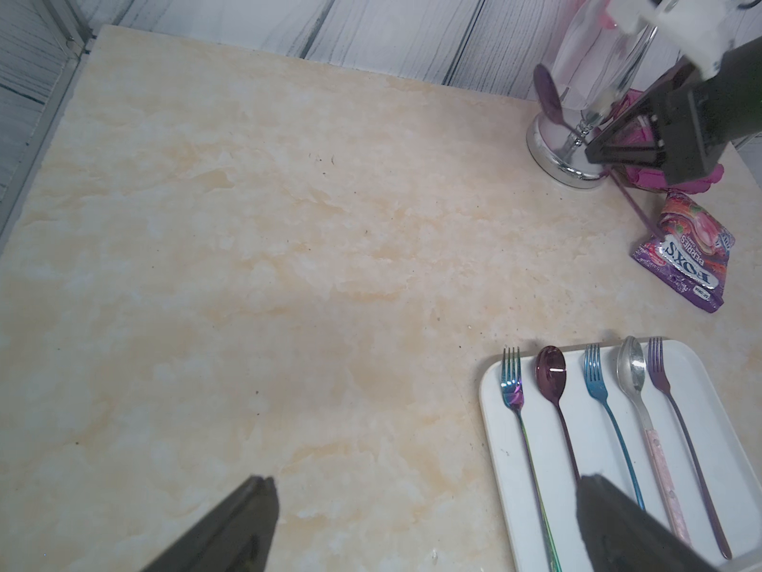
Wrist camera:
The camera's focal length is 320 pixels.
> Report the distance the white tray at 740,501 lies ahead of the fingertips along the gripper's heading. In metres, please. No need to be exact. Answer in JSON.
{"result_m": 0.14}
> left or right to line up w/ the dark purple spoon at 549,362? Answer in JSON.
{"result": "right"}
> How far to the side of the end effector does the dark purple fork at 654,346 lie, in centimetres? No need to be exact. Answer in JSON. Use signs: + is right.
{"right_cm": 28}
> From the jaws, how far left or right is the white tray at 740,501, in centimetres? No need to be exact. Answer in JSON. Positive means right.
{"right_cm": 34}
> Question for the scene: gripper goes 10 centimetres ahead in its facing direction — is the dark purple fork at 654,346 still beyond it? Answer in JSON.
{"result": true}
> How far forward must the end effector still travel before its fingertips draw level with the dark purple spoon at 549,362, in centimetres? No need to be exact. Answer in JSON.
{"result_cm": 20}
